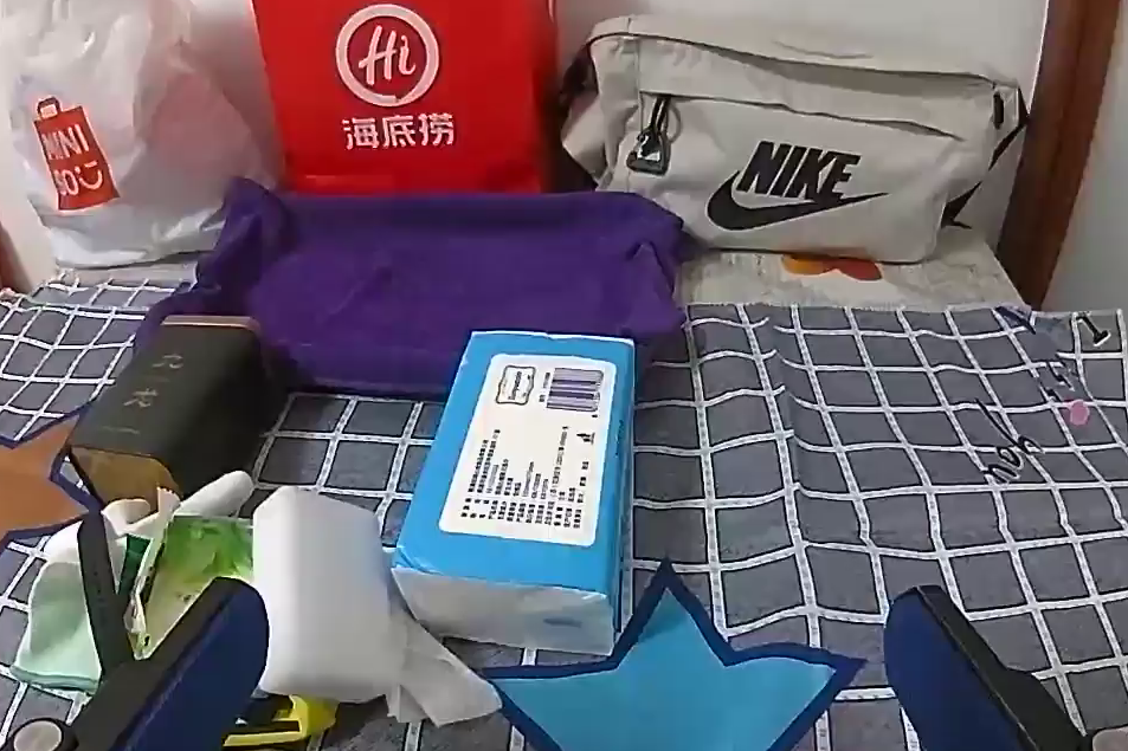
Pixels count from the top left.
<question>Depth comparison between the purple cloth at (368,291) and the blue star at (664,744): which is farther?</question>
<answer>I think the purple cloth.</answer>
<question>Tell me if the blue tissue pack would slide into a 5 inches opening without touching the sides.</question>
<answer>Yes.</answer>
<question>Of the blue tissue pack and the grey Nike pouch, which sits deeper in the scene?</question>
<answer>That's the grey Nike pouch.</answer>
